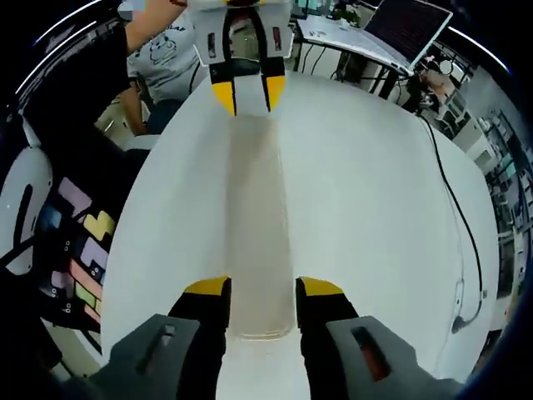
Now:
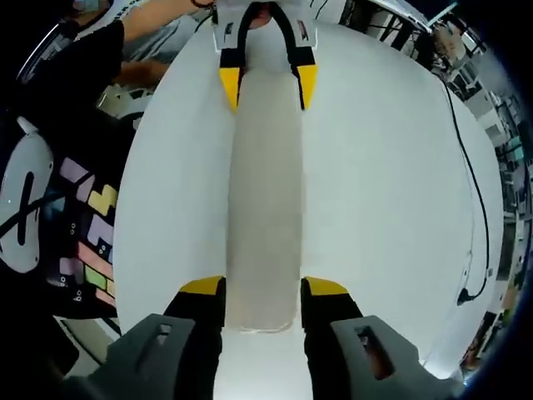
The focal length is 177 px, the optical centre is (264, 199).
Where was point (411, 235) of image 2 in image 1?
[391, 278]
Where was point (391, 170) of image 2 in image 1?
[369, 219]
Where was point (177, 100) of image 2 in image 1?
[177, 148]
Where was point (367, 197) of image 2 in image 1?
[344, 246]
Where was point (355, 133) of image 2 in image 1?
[334, 187]
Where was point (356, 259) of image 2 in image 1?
hidden
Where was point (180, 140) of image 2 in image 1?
[176, 187]
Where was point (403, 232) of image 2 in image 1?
[382, 277]
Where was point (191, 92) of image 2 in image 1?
[190, 143]
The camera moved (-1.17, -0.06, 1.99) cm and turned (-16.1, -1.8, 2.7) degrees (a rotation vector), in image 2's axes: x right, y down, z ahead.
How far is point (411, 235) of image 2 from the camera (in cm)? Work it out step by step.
In image 1: (391, 278)
Lens distortion: too large to triangulate
Depth by eye ≈ 15.4 cm
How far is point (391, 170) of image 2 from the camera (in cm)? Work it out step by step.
In image 1: (369, 219)
Lens distortion: too large to triangulate
Depth by eye ≈ 16.4 cm
